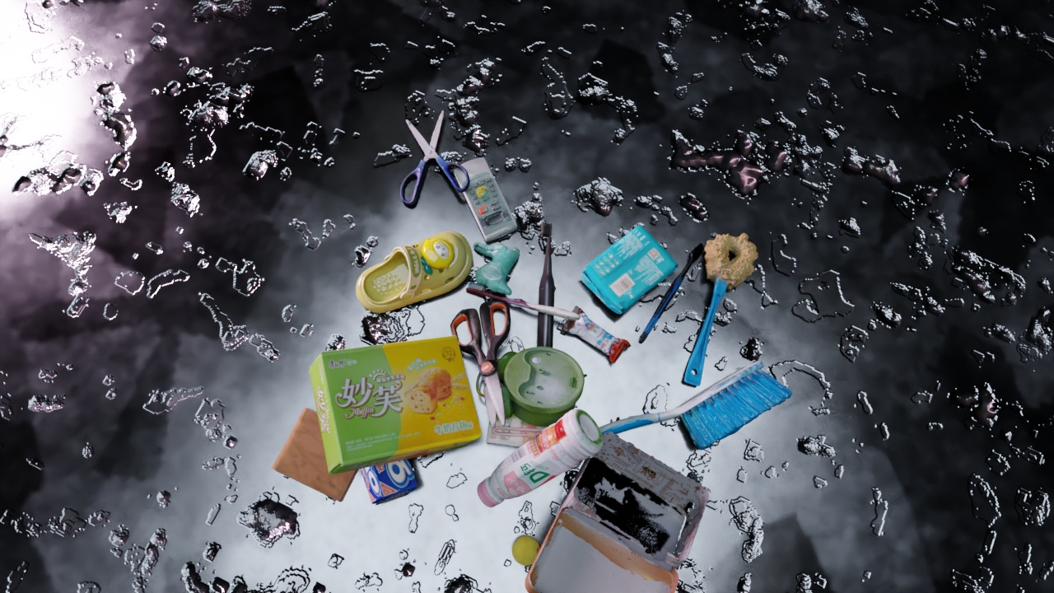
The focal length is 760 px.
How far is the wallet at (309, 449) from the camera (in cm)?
111.0
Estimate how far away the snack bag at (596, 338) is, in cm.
115.7
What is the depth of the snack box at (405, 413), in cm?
105.5
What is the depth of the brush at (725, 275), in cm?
117.0
